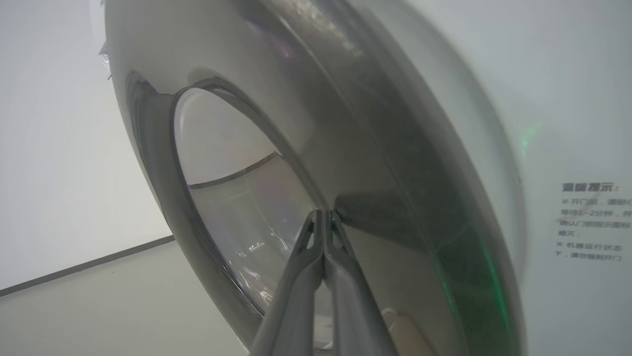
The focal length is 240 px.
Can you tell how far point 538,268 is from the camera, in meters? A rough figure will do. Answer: 0.16 meters.
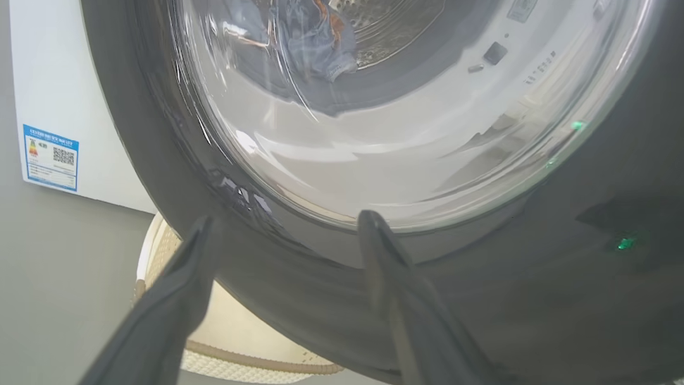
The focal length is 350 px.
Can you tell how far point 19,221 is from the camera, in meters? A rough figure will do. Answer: 0.43 meters.
